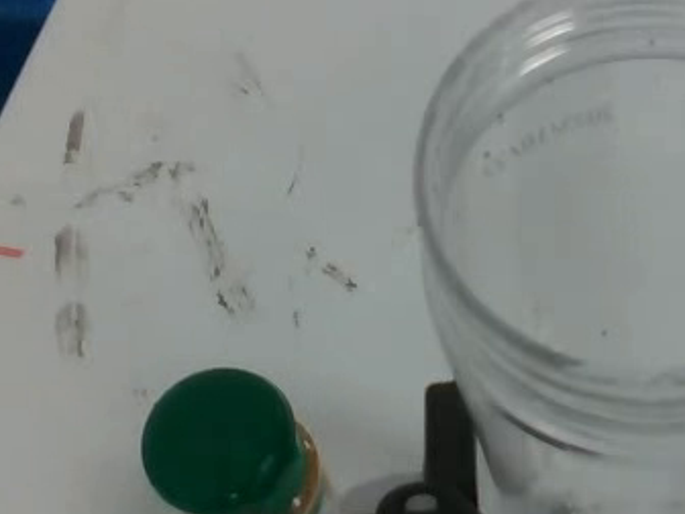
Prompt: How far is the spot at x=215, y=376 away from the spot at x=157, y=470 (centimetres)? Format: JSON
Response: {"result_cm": 2.6}

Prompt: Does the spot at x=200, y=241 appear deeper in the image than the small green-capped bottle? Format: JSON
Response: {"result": true}

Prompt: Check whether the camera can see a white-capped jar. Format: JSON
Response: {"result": false}

